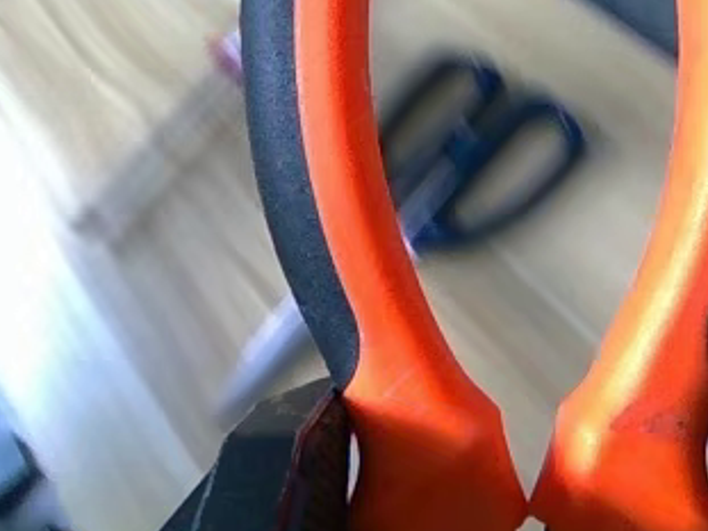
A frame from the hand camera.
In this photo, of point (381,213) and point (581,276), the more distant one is point (581,276).
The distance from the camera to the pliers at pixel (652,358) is 87 mm.
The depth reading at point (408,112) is 358 mm.
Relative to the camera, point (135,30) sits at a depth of 443 mm.
